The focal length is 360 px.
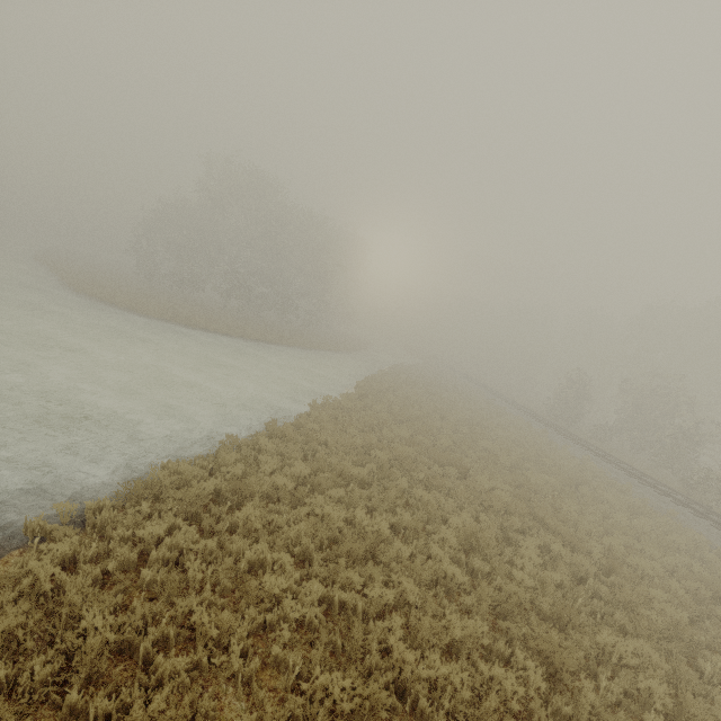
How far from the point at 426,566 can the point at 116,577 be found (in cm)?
540

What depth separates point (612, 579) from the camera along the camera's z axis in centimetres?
948

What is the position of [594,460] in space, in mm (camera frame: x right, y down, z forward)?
(14691, 6266, 22656)

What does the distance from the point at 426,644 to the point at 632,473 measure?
2130 cm

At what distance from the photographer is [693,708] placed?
19.1ft

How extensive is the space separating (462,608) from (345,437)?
267 inches

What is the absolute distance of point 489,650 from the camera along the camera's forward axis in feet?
20.1

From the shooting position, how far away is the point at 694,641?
8.33 metres

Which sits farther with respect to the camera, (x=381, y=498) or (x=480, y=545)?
(x=381, y=498)

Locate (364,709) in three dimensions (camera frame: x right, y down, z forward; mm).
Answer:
(50, 4390, 4539)

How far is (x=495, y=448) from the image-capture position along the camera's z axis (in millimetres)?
19016

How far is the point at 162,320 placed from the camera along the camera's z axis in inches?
1067

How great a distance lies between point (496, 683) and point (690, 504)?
20.3m

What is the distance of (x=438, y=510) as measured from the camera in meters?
10.0

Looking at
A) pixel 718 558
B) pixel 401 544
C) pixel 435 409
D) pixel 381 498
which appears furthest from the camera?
pixel 435 409

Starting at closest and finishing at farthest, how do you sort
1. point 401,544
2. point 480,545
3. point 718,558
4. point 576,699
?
point 576,699 → point 401,544 → point 480,545 → point 718,558

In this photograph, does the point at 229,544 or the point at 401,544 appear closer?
the point at 229,544

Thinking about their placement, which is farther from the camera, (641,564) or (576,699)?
(641,564)

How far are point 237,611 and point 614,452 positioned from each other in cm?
3181
